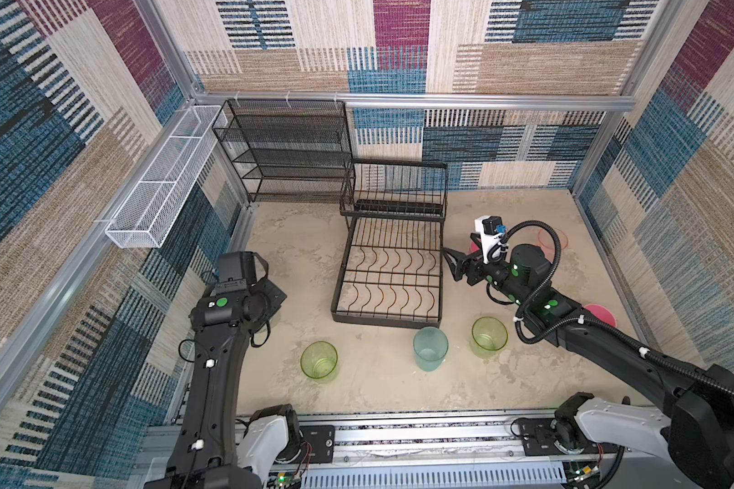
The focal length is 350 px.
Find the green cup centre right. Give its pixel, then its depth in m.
(489, 334), 0.897 m
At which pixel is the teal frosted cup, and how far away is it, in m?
(431, 346), 0.862 m
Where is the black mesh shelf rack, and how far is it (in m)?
(285, 150), 1.128 m
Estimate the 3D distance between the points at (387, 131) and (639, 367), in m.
0.87
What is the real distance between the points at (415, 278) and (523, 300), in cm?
39.1
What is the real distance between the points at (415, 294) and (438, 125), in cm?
52.4
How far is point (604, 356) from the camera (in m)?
0.52
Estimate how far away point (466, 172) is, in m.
1.22
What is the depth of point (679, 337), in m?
0.83
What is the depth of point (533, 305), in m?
0.61
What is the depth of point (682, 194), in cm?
80.3
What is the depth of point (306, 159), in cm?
116.3
